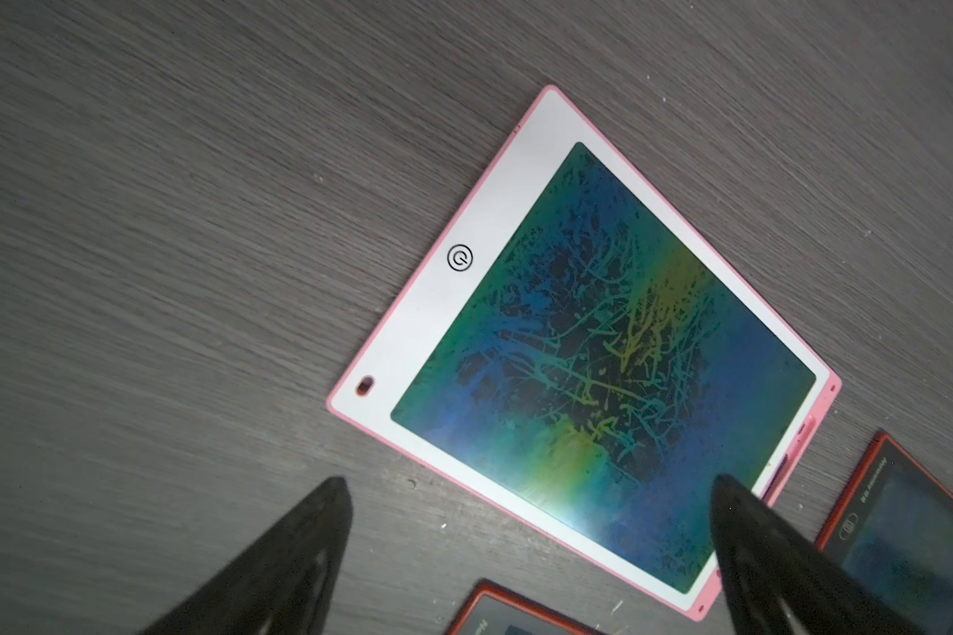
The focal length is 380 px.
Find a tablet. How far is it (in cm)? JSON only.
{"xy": [577, 365], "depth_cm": 21.5}
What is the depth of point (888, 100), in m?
0.261
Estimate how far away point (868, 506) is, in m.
0.288
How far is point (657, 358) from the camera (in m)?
0.228
